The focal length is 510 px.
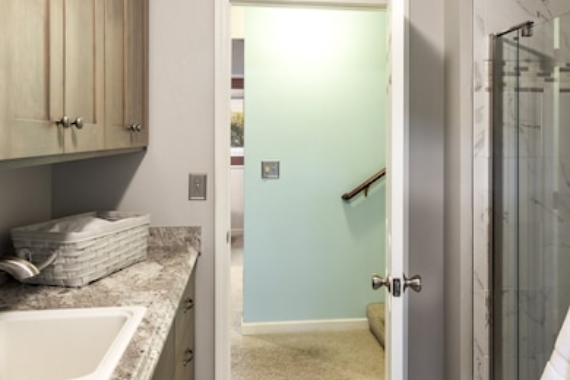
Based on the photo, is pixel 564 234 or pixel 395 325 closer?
pixel 395 325

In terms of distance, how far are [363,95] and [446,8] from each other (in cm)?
124

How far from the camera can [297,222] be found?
3.59 metres

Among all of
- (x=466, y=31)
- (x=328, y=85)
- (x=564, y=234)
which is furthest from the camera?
(x=328, y=85)

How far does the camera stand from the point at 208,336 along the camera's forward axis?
7.59ft

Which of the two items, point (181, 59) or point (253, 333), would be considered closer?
point (181, 59)

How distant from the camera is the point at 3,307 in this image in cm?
141

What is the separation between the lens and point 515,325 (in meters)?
2.12

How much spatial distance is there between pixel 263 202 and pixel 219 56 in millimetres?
1453

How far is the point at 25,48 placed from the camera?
1.03m

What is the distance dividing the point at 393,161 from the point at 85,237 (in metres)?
0.99

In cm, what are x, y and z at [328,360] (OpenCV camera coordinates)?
(27, 106, 313)

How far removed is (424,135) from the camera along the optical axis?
239 centimetres

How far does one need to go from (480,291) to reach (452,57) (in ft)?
3.48

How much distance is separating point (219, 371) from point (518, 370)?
129 cm

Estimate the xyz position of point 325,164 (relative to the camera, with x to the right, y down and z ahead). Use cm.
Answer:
(29, -18, 360)

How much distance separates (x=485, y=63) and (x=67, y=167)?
1.91 metres

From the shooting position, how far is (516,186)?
212cm

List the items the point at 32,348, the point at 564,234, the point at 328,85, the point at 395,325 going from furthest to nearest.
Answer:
the point at 328,85
the point at 564,234
the point at 395,325
the point at 32,348

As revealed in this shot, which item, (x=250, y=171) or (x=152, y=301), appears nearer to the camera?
(x=152, y=301)

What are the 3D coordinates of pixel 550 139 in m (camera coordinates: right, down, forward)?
(1.04, -0.20, 1.96)

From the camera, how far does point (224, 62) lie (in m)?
2.31

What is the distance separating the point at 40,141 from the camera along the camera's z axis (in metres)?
1.11
